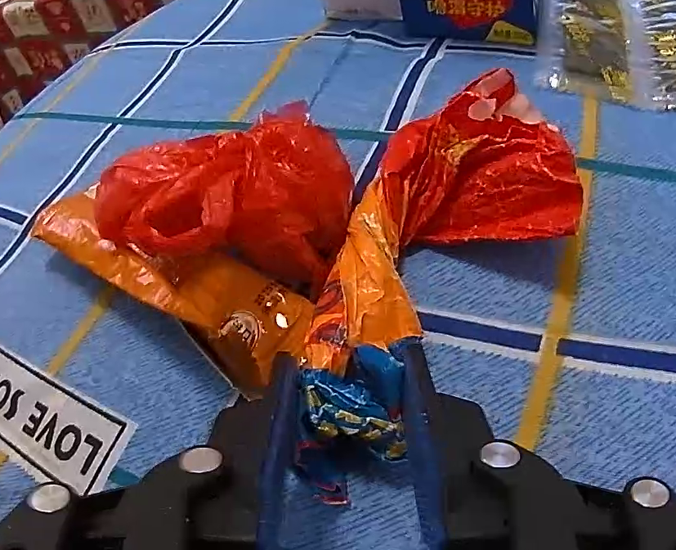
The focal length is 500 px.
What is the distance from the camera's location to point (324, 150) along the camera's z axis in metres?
0.154

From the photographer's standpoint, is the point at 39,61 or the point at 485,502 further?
the point at 39,61

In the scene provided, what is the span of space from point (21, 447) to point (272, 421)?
126mm

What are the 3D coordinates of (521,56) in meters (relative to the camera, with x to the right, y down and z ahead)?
(0.089, -0.104, 0.216)

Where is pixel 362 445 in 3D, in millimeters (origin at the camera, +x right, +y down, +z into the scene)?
(7, 47, 132)

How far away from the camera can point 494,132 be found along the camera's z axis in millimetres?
147

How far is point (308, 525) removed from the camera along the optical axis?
4.83 inches

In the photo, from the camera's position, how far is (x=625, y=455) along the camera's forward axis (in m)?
0.111

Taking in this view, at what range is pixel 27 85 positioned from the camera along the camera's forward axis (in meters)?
0.901

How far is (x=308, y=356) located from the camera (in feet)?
0.402

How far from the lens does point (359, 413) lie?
113mm

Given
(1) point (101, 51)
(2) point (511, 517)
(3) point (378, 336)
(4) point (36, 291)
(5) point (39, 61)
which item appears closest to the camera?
(2) point (511, 517)

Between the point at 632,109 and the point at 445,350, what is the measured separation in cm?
13.5

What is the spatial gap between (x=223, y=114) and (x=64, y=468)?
0.175m

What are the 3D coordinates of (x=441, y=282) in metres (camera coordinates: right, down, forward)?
(0.032, 0.003, 0.156)

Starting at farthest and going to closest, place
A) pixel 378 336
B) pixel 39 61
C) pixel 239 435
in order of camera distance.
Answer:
pixel 39 61, pixel 378 336, pixel 239 435

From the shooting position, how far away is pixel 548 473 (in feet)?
0.235

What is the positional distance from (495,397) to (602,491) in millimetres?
61

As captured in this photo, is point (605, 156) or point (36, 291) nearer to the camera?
point (605, 156)

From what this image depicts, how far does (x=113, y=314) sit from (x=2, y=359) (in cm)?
5.9

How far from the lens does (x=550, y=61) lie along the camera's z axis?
0.205 metres

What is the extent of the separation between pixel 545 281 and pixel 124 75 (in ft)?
0.912

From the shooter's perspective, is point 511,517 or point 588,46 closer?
point 511,517
